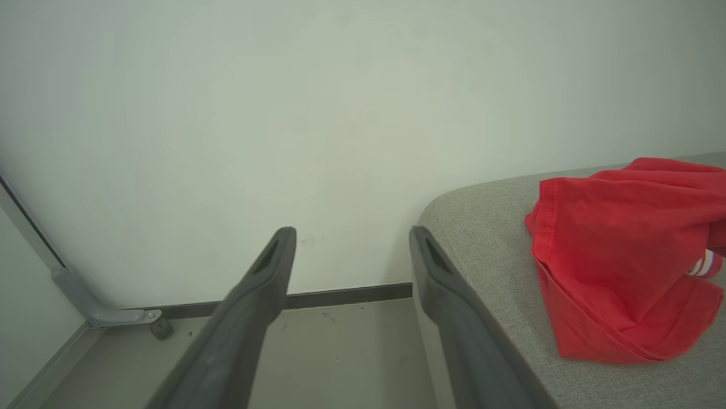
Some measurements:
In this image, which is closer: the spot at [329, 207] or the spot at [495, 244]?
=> The spot at [495, 244].
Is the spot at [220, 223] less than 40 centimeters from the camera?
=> No.
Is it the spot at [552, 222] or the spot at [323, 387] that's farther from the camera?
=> The spot at [323, 387].
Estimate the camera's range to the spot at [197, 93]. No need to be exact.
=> 53 centimeters.
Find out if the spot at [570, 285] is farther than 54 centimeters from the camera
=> No.
